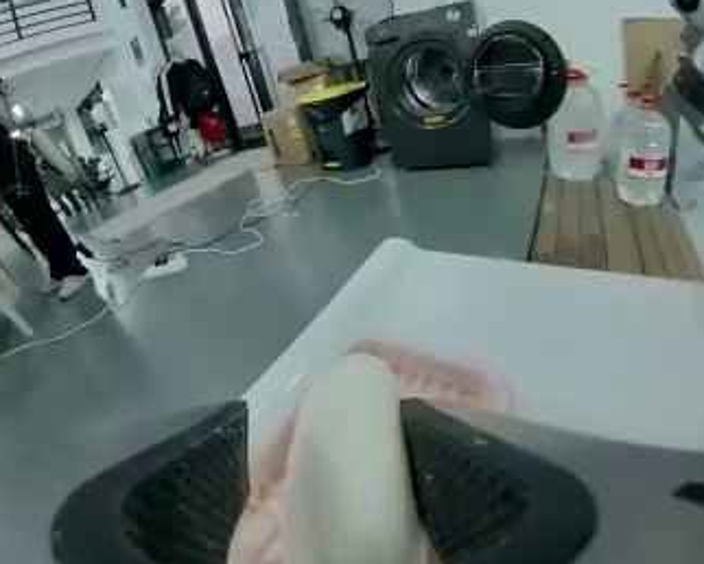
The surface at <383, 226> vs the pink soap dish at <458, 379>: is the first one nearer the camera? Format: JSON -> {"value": false}
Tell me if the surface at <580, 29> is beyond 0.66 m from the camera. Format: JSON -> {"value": true}
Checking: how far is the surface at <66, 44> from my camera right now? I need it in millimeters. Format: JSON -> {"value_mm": 3118}
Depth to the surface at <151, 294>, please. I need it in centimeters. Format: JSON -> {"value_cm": 134.7}
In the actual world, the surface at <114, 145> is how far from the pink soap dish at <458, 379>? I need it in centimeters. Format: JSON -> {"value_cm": 581.1}
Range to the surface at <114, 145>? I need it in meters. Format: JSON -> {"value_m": 4.083}
